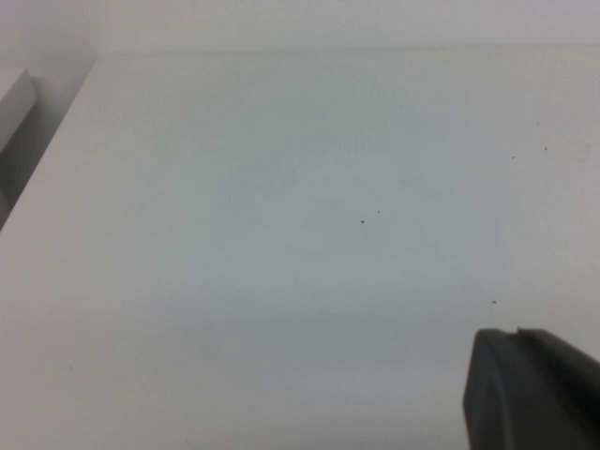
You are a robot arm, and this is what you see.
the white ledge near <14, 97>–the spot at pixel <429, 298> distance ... 18.9 inches
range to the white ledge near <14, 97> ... 23.0 inches
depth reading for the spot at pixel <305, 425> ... 10.8 inches
